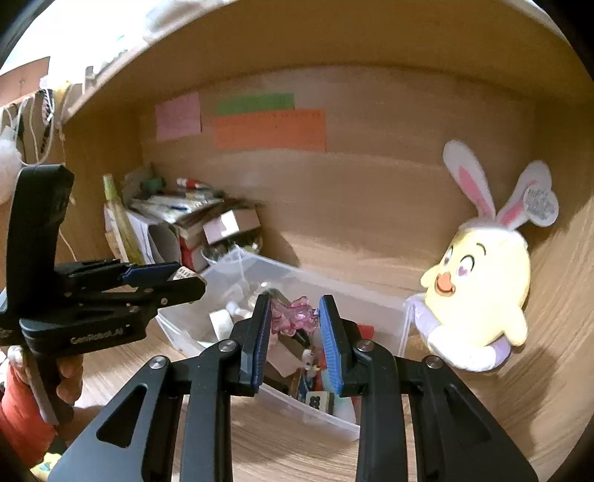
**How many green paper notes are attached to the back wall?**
There is one green paper note attached to the back wall.

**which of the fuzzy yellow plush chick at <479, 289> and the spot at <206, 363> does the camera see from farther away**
the fuzzy yellow plush chick at <479, 289>

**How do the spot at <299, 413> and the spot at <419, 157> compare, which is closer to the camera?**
the spot at <299, 413>

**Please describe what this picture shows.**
The picture shows the black and blue jaws of a gripper holding a translucent pink object above a clear plastic bin of assorted small items, with a yellow plush toy on the right, a cluttered pile of items at the back left, and a hand holding another black gripper device on the left.

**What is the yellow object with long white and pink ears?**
It is a plush toy resembling a chick wearing bunny ears.

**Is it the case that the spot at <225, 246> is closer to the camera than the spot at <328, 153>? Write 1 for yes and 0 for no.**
0

